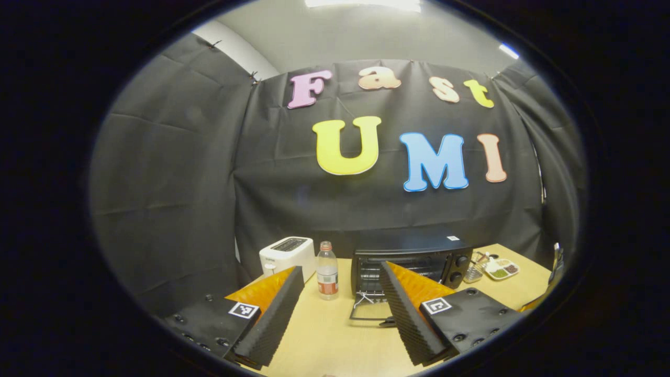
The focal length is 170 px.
distance from camera to the surface at (459, 217): 0.670 m
the surface at (460, 259) distance to camera: 0.331 m
dist the surface at (246, 192) to the surface at (459, 217): 1.171 m
farther from lens, the surface at (447, 150) or the surface at (327, 276): The surface at (447, 150)
shallower of the surface at (277, 166) and the surface at (465, 266): The surface at (465, 266)
